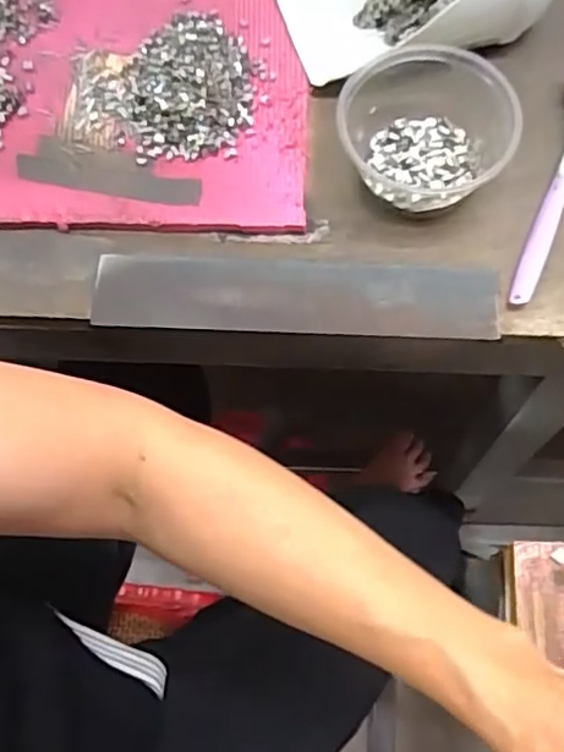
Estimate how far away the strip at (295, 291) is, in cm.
42.8
